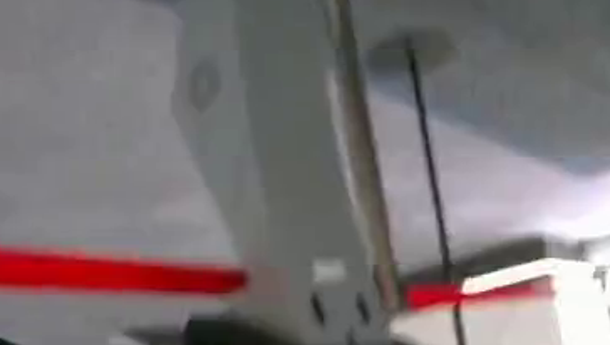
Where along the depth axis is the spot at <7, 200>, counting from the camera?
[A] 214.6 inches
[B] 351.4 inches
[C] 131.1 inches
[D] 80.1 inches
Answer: C
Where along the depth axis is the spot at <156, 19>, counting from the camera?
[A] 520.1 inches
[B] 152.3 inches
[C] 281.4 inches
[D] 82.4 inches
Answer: D
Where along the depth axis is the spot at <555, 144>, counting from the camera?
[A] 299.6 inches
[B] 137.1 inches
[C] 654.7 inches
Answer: B
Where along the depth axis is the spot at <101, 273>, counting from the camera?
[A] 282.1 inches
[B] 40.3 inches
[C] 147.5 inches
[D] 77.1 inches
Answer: B
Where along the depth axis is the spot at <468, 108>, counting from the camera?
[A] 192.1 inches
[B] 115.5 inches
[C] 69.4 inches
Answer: B
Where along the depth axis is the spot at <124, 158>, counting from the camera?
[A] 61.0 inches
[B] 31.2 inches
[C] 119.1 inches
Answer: C
